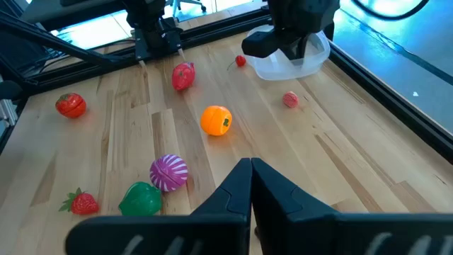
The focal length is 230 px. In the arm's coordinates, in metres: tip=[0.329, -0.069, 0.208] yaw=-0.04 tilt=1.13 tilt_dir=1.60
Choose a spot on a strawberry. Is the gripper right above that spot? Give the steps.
Strawberry: at (81, 204)
Going straight down, the gripper lands: below the image
Offset right in the image ≈ -0.264 m
Offset up in the image ≈ 0.092 m
Image right, in the arm's axes = (cos(yaw), sin(yaw)) = (cos(-0.04), sin(-0.04)) = (0.999, -0.040)
Image up, in the arm's axes = (-sin(yaw), cos(yaw)) = (0.040, 0.999)
Move = offset right × image right + offset up × image up = -0.264 × (0.999, -0.040) + 0.092 × (0.040, 0.999) = (-0.260, 0.102) m
Goal = tip + move = (0.329, -0.069) + (-0.260, 0.102) = (0.069, 0.033) m
Distance to move = √((-0.260)² + 0.102²) = 0.279 m
Lined up (within 0.02 m)? 0.279 ≥ 0.02, so no
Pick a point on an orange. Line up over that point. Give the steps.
Orange: at (216, 117)
Going straight down, the gripper lands: below the image
Offset right in the image ≈ -0.064 m
Offset up in the image ≈ 0.223 m
Image right, in the arm's axes = (cos(yaw), sin(yaw)) = (cos(-0.04), sin(-0.04)) = (0.999, -0.040)
Image up, in the arm's axes = (-sin(yaw), cos(yaw)) = (0.040, 0.999)
Move = offset right × image right + offset up × image up = -0.064 × (0.999, -0.040) + 0.223 × (0.040, 0.999) = (-0.055, 0.225) m
Goal = tip + move = (0.329, -0.069) + (-0.055, 0.225) = (0.274, 0.156) m
Distance to move = √((-0.055)² + 0.225²) = 0.232 m
Lined up already (within 0.02 m)? 0.232 ≥ 0.02, so no
